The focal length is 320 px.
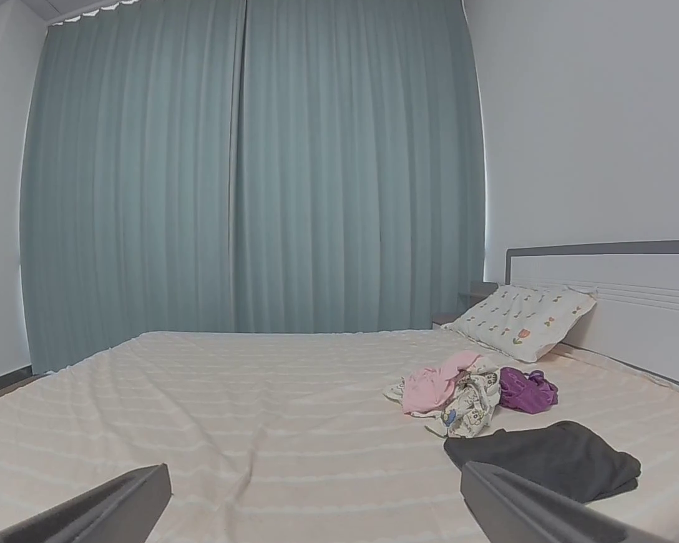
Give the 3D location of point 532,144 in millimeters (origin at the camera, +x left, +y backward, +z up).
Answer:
(-1024, -1563, 692)

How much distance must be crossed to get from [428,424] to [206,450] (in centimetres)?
45.1

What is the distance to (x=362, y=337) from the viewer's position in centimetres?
158.4

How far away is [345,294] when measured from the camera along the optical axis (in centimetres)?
201.8

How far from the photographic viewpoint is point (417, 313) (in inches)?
82.17

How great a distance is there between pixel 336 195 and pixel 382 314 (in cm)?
79.5

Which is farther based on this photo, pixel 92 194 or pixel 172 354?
pixel 92 194

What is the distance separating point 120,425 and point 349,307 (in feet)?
5.13

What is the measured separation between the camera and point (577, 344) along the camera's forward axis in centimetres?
117.6

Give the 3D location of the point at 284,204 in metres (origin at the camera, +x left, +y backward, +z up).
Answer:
(0.330, -1.970, 0.416)

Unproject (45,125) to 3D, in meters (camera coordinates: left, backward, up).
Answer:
(2.138, -1.761, 1.176)

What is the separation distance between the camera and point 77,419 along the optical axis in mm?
550

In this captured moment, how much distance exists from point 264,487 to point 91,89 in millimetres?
2729

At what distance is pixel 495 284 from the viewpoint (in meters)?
1.88

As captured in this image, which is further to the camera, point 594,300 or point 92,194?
point 92,194

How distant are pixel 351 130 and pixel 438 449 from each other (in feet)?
6.26

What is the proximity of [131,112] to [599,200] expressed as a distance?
2.66 metres

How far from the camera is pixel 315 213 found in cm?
198.9

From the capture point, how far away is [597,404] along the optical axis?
0.69 metres

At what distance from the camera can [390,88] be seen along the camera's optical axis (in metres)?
2.03

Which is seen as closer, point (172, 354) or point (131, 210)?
point (172, 354)
